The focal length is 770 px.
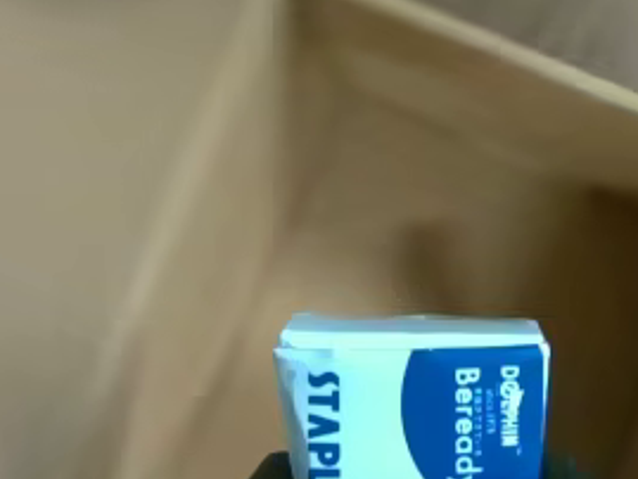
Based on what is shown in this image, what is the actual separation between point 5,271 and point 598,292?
0.656 ft

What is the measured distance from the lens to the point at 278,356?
0.271ft

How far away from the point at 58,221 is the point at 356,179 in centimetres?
10.3

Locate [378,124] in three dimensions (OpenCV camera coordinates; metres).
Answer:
(0.021, -0.039, 0.259)

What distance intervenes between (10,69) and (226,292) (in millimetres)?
108

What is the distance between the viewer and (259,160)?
0.871 feet

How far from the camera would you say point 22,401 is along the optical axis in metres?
0.276

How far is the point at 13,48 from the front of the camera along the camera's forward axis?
0.919 ft

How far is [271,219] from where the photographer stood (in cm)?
26.4

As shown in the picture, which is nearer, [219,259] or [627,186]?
[627,186]

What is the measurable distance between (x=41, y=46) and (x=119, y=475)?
5.85 inches

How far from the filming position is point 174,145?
271mm

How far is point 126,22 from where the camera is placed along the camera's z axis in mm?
274

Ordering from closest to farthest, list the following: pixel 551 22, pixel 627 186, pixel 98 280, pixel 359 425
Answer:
pixel 359 425
pixel 627 186
pixel 551 22
pixel 98 280

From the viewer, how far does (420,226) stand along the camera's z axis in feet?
0.840

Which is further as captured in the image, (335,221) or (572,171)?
(335,221)

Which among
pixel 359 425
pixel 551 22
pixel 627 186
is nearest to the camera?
pixel 359 425

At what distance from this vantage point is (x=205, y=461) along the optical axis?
0.266m

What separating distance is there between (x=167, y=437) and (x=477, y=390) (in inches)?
8.09

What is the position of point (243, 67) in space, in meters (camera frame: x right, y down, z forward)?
(-0.025, -0.059, 0.267)

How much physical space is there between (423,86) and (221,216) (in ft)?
0.271

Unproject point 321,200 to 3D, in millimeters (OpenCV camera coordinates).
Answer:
(2, -13, 262)

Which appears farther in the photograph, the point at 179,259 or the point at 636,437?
the point at 179,259
